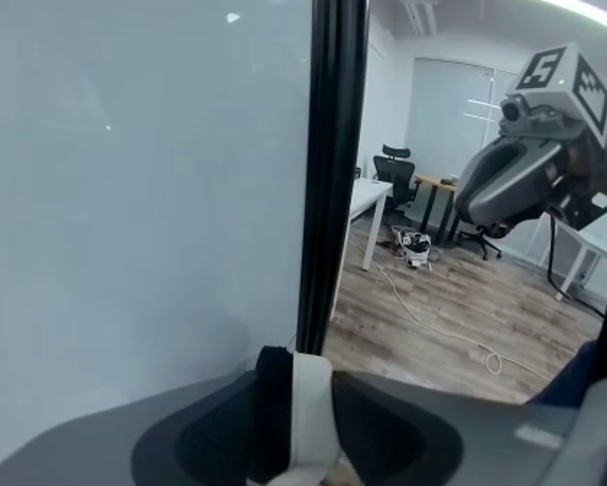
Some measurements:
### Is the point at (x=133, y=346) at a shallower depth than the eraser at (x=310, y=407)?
yes

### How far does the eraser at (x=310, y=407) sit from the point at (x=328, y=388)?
0.013 m

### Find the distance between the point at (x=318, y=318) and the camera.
0.188 m

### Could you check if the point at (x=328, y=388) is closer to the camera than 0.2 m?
yes

